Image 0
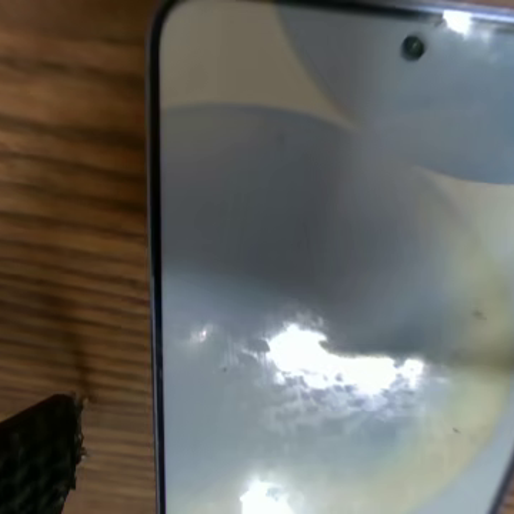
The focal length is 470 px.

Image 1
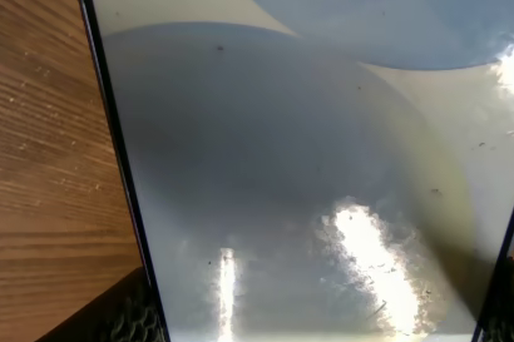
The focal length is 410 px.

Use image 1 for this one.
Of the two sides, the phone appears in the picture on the right.
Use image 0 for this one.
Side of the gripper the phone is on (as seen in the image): right
